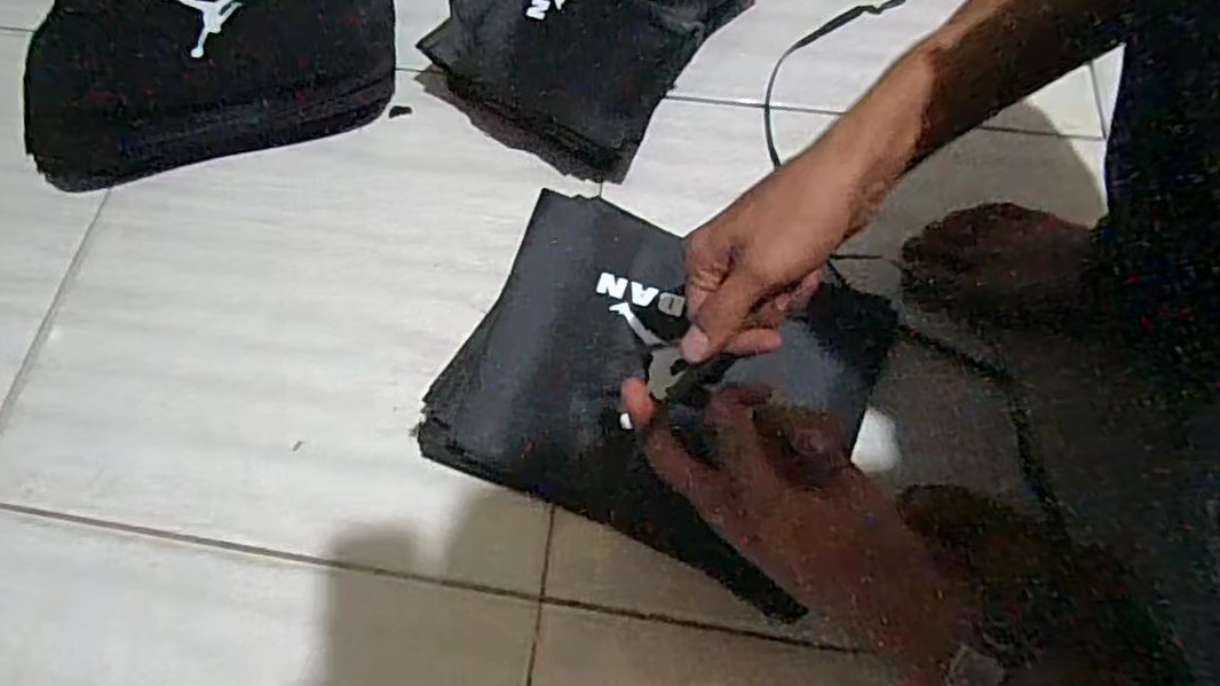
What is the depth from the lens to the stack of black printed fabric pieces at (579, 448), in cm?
51.3
